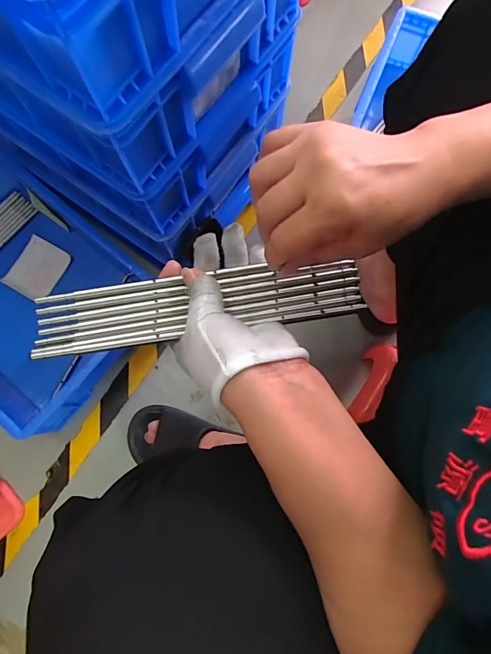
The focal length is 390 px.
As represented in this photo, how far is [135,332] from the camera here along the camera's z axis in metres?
0.30

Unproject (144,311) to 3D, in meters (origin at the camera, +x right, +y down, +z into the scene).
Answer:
(-0.078, -0.012, 0.303)

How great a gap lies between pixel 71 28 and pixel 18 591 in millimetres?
745

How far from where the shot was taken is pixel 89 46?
0.26 m

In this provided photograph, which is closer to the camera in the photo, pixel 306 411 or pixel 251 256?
pixel 306 411

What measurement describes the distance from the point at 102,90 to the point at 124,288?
0.480 ft

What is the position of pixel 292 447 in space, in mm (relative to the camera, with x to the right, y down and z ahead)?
(29, 73, 237)

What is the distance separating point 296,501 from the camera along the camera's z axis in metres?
0.24

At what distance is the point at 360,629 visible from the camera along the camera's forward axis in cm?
22.2

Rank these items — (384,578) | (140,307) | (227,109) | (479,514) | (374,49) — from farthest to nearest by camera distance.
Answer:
1. (374,49)
2. (227,109)
3. (140,307)
4. (384,578)
5. (479,514)

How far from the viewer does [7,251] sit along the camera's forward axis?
0.71 meters

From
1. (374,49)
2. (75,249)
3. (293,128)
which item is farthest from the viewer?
(374,49)

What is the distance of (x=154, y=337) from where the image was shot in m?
0.29

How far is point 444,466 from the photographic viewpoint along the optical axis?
0.18m

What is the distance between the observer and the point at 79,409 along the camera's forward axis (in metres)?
0.66

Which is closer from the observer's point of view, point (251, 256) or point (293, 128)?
point (293, 128)

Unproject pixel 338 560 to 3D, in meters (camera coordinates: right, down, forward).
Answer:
(0.055, 0.137, 0.229)

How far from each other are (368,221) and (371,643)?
0.24 meters

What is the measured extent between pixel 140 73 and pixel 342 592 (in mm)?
389

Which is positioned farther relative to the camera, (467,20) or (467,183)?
(467,20)

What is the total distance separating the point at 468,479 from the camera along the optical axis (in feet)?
0.56

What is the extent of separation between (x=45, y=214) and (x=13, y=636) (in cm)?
69.7

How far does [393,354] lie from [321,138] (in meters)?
0.40
